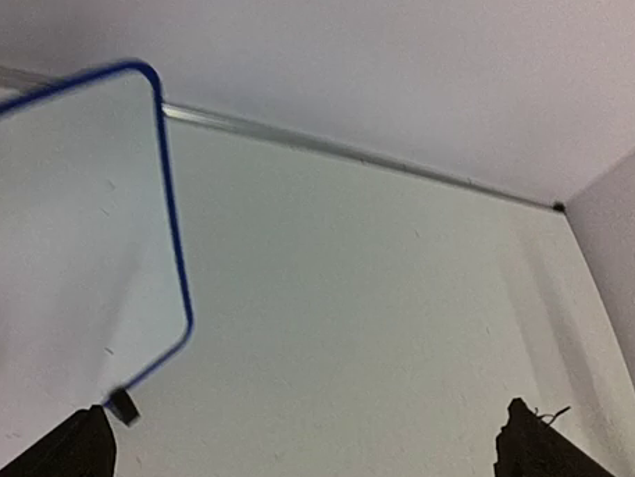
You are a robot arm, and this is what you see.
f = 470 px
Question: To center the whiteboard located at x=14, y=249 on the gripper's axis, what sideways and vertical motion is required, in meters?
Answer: To line the gripper up with the whiteboard located at x=14, y=249 in its own frame, it should move 0.142 m to the left and 0.020 m down.

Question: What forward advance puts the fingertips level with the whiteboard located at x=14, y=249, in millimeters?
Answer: Counting only the direction the gripper points, the whiteboard located at x=14, y=249 is ahead of the jaw tips by 105 mm.

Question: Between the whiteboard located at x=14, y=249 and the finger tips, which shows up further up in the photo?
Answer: In the photo, the whiteboard located at x=14, y=249 appears further up.

